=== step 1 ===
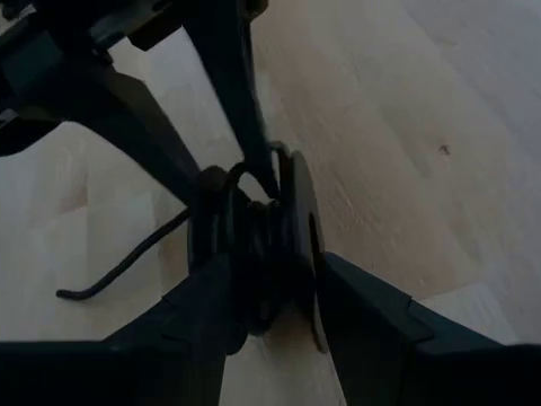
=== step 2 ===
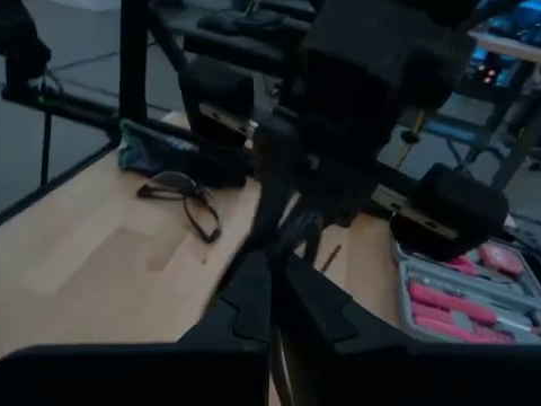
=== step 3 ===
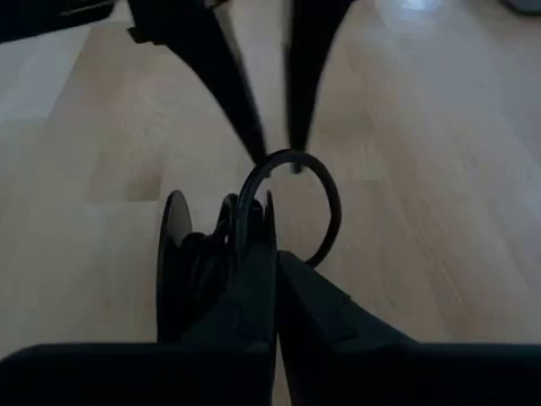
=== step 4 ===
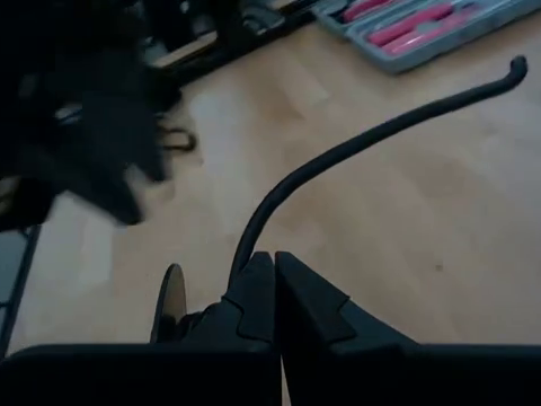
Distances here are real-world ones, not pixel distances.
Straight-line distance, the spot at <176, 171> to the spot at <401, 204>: 0.274 metres.
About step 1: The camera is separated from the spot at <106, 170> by 0.222 metres.
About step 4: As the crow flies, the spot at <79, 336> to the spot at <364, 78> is 0.426 metres.
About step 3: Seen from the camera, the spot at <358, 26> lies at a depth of 0.320 metres.
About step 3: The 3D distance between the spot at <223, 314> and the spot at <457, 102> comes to 0.249 metres.
